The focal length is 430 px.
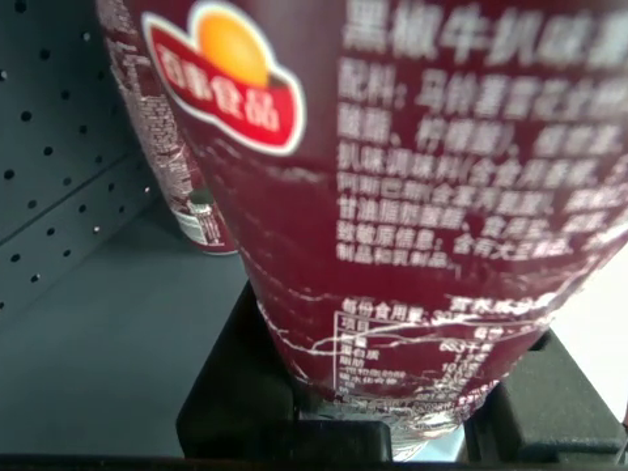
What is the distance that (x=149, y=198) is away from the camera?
1.158 ft

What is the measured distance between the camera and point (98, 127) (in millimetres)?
283

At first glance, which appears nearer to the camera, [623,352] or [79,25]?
[79,25]

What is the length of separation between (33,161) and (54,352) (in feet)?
0.41

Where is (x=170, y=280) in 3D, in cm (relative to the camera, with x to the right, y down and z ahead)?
(-10.7, 3.4, 32.6)

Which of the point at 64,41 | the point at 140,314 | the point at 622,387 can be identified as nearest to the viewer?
the point at 64,41

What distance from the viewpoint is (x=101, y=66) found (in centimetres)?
26.5

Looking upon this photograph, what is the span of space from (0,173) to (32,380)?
0.13 m

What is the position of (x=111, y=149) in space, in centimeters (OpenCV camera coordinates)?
(-13.8, -5.8, 30.0)

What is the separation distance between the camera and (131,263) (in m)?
0.34

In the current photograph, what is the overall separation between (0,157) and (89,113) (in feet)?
0.18

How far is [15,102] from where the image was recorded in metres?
0.23

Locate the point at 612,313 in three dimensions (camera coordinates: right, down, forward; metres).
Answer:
(0.398, 0.104, 0.542)

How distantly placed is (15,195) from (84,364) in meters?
0.11

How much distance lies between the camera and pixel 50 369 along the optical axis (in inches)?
11.08

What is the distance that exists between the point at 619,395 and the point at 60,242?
59.4 cm

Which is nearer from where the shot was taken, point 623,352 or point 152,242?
point 152,242

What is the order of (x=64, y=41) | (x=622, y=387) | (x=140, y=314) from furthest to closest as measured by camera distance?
(x=622, y=387)
(x=140, y=314)
(x=64, y=41)

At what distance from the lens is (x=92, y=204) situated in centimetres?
30.7

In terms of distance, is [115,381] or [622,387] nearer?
[115,381]

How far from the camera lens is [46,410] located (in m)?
0.26

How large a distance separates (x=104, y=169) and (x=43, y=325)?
0.373 ft

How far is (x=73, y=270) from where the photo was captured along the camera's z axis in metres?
0.32
